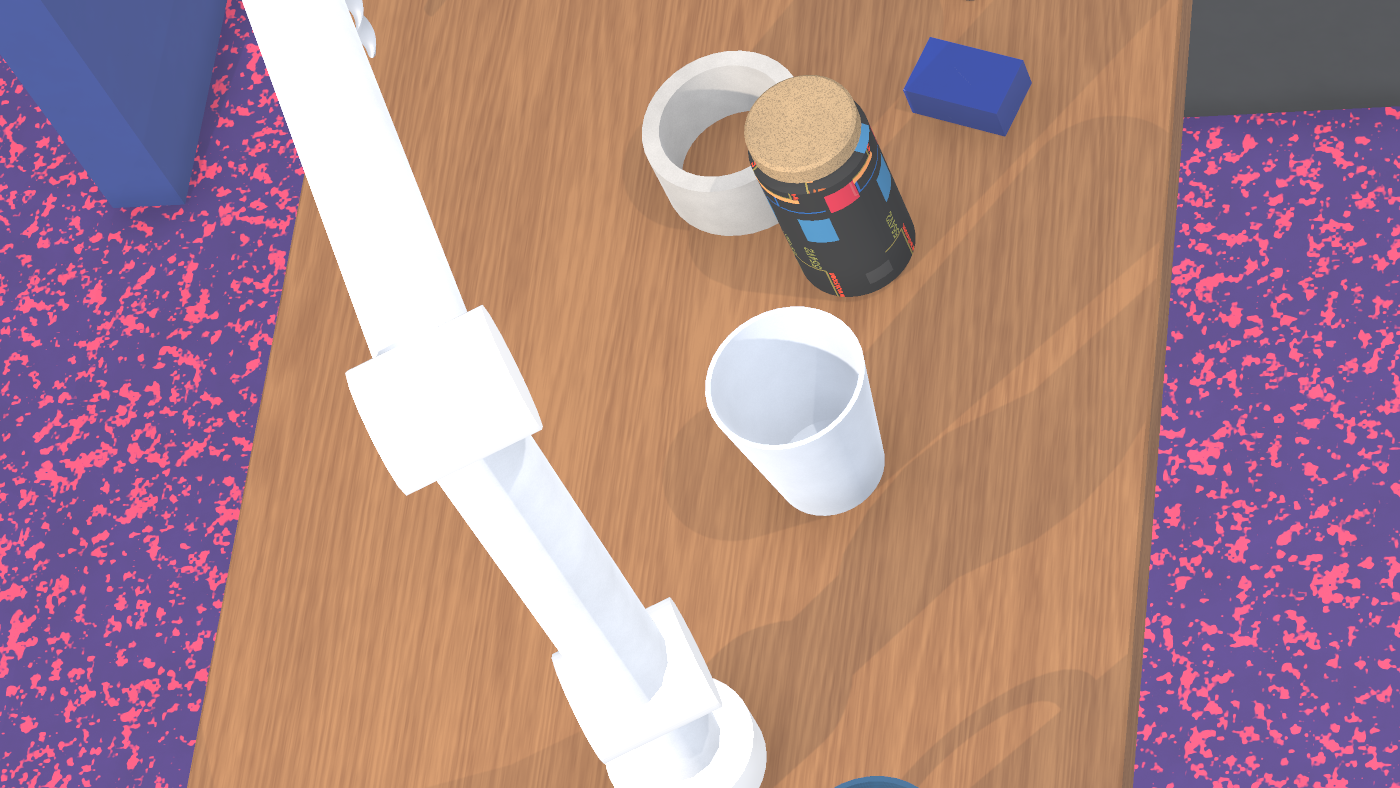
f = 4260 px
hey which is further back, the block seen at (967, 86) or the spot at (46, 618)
the spot at (46, 618)
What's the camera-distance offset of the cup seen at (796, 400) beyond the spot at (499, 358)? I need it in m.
~0.47 m
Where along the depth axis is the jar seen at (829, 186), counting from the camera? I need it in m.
~2.32 m
